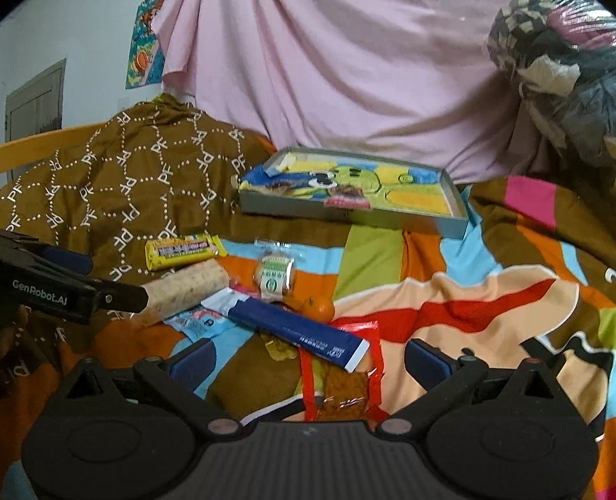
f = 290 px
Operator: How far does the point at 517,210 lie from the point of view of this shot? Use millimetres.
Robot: 357 mm
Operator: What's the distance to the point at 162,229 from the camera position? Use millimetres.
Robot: 382 mm
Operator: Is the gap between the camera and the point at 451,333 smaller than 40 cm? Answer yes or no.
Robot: yes
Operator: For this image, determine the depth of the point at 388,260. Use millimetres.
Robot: 359 mm
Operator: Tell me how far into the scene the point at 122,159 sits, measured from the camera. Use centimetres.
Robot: 43.4 cm
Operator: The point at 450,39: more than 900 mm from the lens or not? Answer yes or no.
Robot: no
